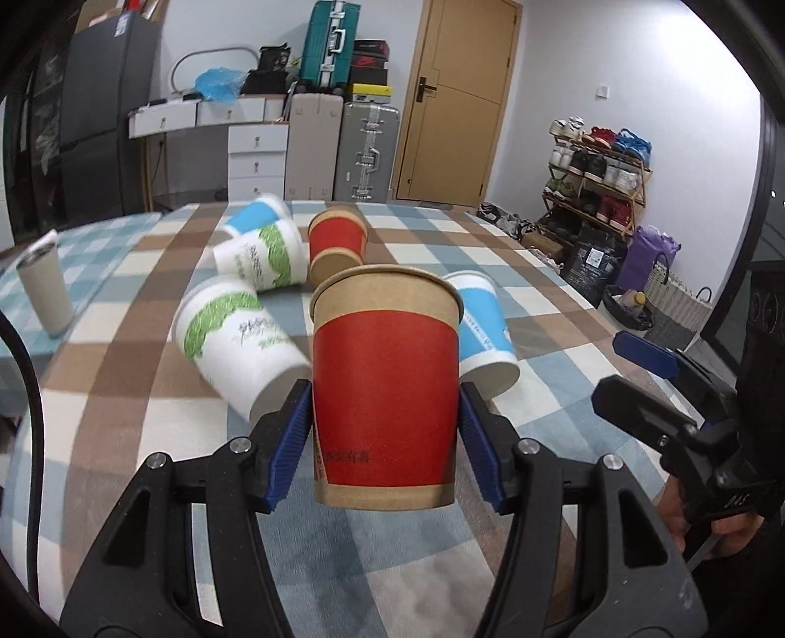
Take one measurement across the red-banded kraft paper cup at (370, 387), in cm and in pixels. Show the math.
Actual size ≈ 5.7 cm
Edge pixels: (313, 387), (458, 387)
Size in pixels = 458 - 313 = 145 px
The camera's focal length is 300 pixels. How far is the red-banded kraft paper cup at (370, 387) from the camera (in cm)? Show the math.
Distance from the camera = focal length × actual size / size in pixels = 300 × 5.7 / 145 = 11.8 cm
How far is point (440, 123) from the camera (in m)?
2.154
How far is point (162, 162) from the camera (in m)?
1.492
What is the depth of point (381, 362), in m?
0.103
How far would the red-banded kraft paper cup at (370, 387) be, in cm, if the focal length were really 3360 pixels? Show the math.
Distance from the camera = focal length × actual size / size in pixels = 3360 × 5.7 / 145 = 132.1 cm
